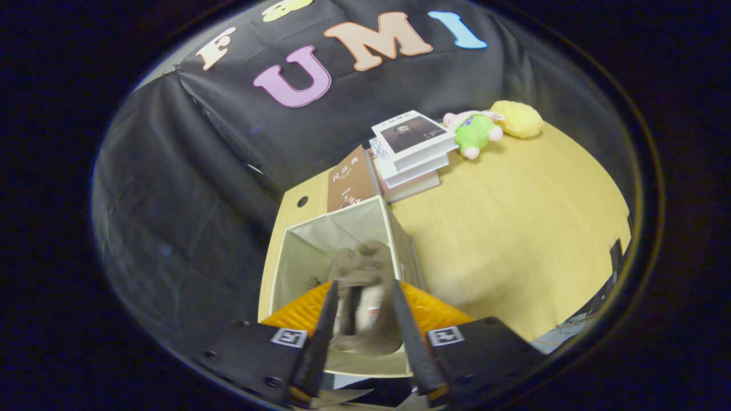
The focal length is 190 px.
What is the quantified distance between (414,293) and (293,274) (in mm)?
239

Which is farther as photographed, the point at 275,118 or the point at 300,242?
the point at 275,118

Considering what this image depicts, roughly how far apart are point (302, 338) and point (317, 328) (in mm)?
16

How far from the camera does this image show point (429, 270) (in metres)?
0.332

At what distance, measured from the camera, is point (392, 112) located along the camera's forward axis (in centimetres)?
67.5

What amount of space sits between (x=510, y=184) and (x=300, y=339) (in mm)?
482

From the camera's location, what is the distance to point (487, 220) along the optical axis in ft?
1.093

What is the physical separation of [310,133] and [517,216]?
32.17 inches

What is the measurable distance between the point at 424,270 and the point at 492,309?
163mm

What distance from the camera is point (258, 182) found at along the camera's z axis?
79.4 cm

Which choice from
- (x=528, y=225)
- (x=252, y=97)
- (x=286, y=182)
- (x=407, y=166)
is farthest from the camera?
(x=286, y=182)

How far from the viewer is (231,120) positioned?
0.575 meters

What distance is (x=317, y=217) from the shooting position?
0.972 feet

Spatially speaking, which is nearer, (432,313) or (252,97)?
(432,313)

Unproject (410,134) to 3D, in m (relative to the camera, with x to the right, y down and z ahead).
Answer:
(0.105, -0.231, 0.435)

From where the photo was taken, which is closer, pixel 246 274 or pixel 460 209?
pixel 460 209

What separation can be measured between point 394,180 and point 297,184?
2.197ft

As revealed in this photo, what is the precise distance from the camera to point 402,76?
0.532 meters

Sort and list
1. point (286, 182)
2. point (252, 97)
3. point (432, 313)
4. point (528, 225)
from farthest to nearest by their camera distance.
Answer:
point (286, 182), point (252, 97), point (528, 225), point (432, 313)

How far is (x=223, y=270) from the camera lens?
538mm

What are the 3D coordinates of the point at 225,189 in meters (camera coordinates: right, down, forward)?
(-0.635, -0.117, 0.646)

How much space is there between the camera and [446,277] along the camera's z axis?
307mm

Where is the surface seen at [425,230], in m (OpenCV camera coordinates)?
(0.120, 0.043, 0.387)
